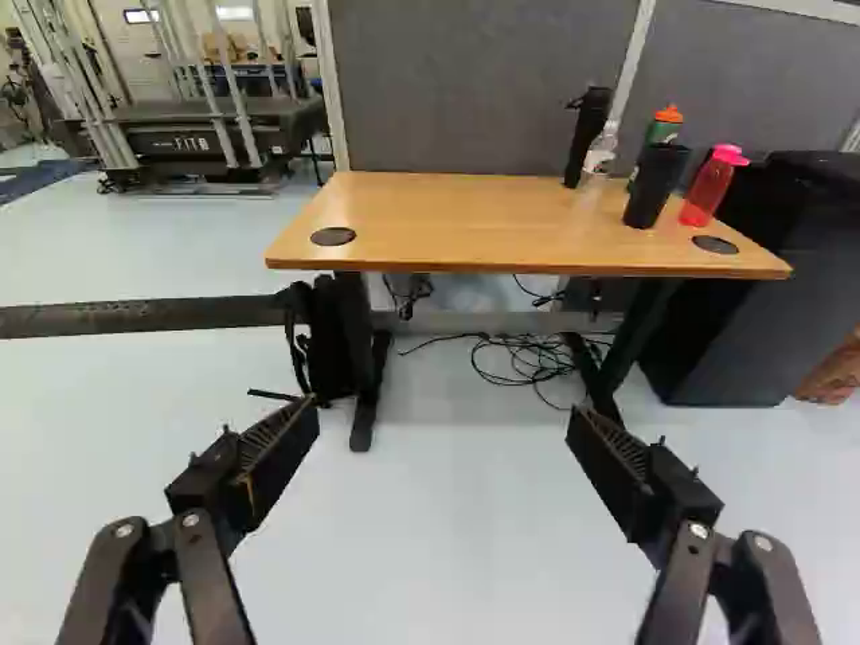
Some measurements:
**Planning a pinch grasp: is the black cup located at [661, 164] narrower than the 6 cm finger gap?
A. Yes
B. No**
B.

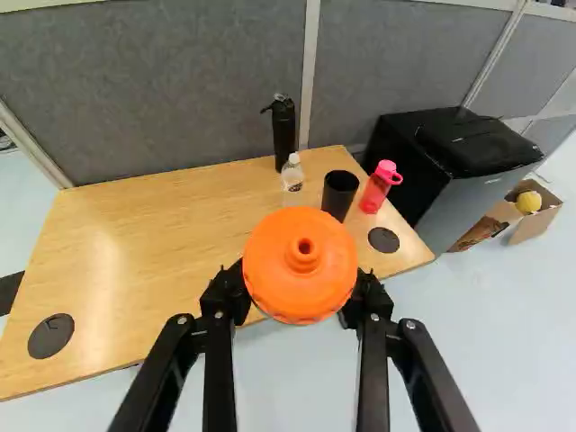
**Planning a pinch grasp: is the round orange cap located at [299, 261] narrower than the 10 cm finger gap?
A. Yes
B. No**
A.

